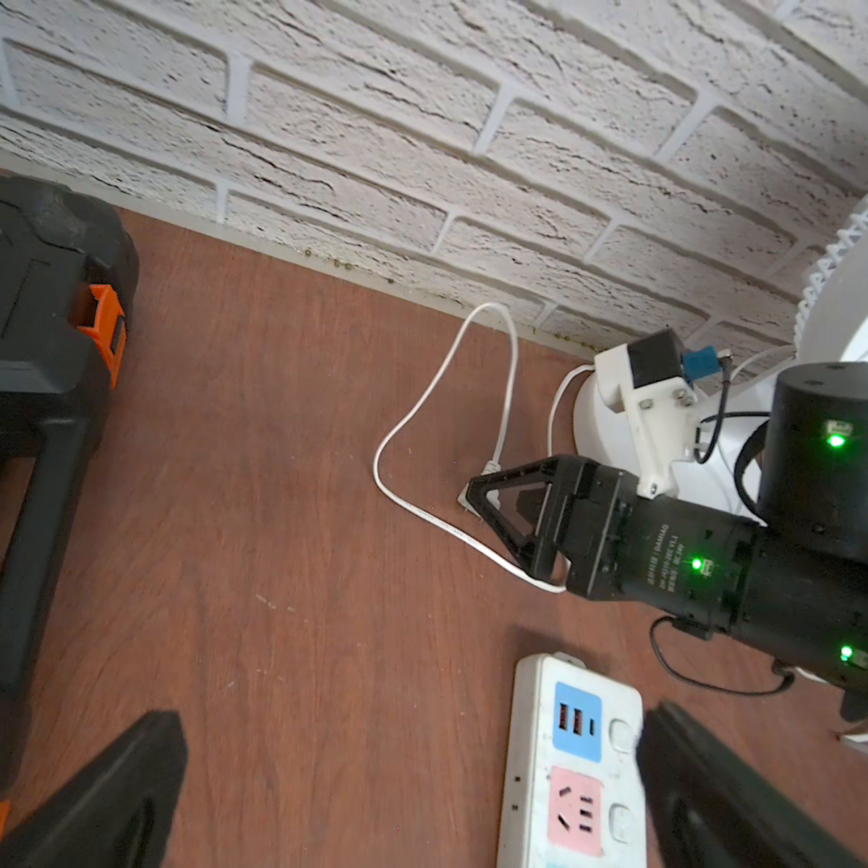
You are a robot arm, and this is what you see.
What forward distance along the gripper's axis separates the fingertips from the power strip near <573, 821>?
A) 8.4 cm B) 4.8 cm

A)

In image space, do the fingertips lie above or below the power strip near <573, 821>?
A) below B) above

B)

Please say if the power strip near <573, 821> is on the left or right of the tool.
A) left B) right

B)

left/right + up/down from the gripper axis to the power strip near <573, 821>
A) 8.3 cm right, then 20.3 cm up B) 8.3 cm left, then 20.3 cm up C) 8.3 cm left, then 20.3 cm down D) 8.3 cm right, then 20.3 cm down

D)

